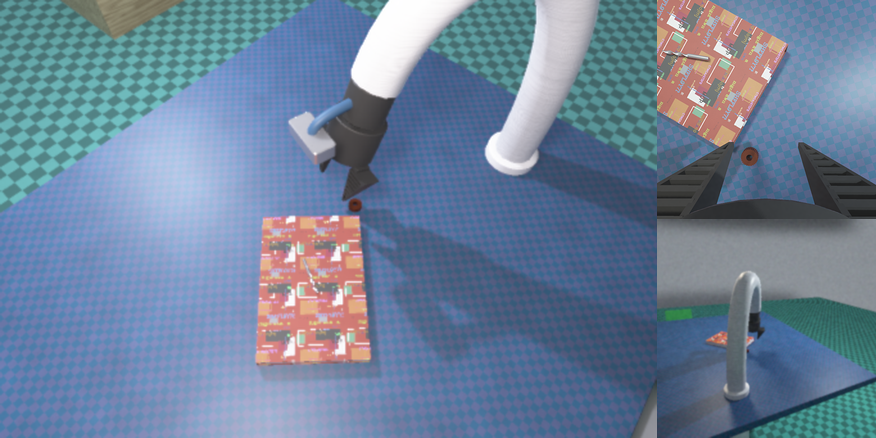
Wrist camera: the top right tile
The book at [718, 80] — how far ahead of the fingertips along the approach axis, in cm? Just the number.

6.1

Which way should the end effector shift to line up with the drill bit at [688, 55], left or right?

left

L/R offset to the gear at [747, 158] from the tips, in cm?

2.6 to the left

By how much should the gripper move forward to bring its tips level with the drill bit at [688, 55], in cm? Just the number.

6.7

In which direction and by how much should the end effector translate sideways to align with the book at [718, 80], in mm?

61 to the left

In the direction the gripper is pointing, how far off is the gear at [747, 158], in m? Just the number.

0.037

